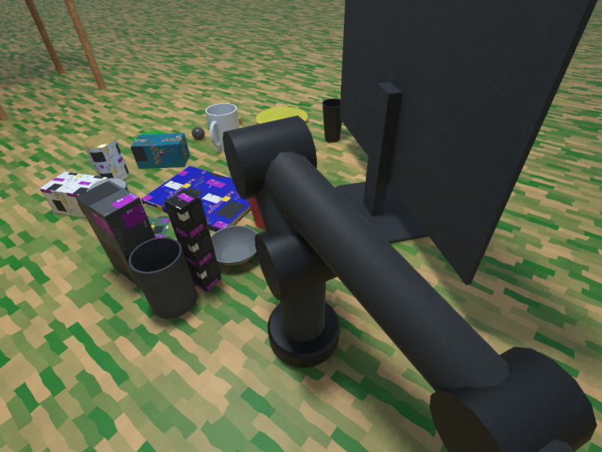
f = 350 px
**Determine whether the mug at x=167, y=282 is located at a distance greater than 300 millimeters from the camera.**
Yep

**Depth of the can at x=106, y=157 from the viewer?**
The camera is 865 millimeters from the can at x=106, y=157.

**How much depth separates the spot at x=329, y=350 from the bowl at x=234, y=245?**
Around 208 millimeters deeper.

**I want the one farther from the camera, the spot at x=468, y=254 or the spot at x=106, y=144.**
Farther: the spot at x=106, y=144

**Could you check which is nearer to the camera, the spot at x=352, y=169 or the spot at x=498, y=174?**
That would be the spot at x=498, y=174.

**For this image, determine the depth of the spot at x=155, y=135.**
It's roughly 974 millimeters from the lens.

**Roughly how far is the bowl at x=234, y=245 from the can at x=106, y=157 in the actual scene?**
That's roughly 430 millimeters.

